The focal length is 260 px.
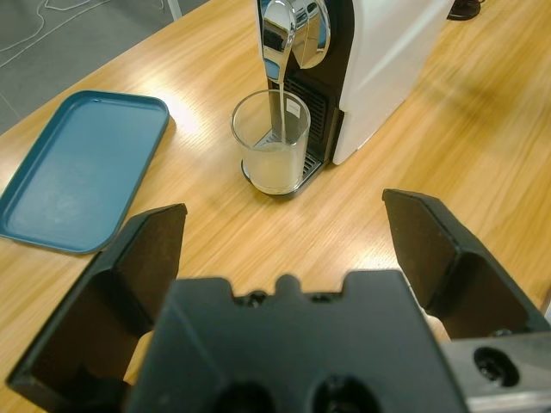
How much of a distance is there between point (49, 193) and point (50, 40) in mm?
2034

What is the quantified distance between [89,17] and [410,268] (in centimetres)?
244.2

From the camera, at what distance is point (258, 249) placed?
0.297 m

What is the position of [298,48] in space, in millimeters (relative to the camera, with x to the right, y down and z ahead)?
(12, -128, 187)

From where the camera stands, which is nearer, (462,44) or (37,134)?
(37,134)

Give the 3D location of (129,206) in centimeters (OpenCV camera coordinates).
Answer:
(-18.8, -2.1, 31.7)

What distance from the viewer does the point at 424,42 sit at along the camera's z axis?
26.9cm

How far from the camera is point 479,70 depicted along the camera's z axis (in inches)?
15.90

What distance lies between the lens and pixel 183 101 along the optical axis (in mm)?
388

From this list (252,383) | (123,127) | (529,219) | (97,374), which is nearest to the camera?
(252,383)

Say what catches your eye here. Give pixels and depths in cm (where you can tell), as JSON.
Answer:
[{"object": "teal tray", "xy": [77, 168], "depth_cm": 34.1}, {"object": "white coffee machine", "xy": [379, 60], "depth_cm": 21.6}, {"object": "clear glass tumbler", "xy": [271, 142]}]

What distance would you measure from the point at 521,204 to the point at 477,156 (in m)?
0.080

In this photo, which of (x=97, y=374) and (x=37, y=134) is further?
(x=37, y=134)

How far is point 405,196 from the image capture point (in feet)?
0.337

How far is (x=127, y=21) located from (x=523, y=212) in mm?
2211

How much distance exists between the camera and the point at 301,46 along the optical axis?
0.186m

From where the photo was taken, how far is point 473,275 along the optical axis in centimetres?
7.0

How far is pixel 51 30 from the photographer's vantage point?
5.218 feet
